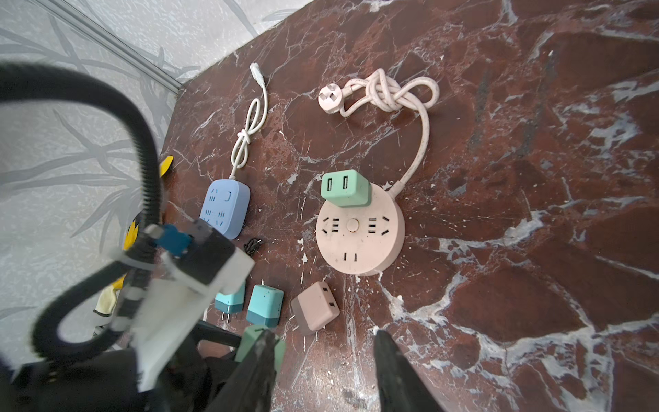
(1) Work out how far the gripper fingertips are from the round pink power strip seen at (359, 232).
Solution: about 17.0 centimetres
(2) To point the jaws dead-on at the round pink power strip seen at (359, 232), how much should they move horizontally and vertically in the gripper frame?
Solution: 4.6 centimetres right, 5.0 centimetres down
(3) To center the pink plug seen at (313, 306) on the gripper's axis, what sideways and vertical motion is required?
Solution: 0.6 centimetres left, 12.8 centimetres down
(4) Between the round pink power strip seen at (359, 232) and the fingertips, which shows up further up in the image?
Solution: the round pink power strip seen at (359, 232)
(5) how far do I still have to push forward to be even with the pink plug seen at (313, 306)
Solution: about 12.9 centimetres
